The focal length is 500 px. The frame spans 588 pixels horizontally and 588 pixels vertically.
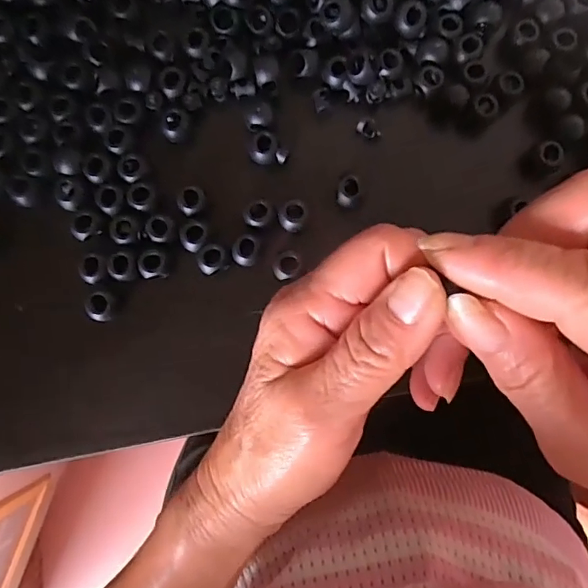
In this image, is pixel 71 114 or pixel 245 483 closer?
pixel 245 483

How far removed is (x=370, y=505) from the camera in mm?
303

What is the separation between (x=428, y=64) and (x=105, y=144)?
0.515 ft

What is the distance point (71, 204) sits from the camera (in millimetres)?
233

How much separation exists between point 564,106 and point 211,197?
17.1cm

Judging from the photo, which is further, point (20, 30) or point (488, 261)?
point (20, 30)

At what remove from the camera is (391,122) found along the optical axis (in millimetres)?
244

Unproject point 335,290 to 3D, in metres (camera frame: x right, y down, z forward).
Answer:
(0.014, -0.001, 0.165)

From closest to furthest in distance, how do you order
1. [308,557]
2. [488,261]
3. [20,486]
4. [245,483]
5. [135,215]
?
[488,261], [245,483], [135,215], [308,557], [20,486]

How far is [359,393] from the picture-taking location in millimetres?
152

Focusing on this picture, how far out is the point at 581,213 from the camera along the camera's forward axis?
13.7 centimetres

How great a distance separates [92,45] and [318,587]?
0.301 meters

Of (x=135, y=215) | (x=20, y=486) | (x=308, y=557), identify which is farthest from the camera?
(x=20, y=486)

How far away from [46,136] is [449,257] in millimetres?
195

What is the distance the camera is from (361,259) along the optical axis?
0.535ft

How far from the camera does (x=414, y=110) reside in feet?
0.804

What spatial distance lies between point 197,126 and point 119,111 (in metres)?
0.037

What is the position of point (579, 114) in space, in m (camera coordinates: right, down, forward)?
(0.133, -0.084, 0.232)

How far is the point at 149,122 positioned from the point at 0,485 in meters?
0.620

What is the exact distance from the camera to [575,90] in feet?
0.757

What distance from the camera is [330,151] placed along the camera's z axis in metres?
0.244

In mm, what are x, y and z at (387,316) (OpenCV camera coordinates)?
(29, 7, 151)

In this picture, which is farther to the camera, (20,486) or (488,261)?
(20,486)
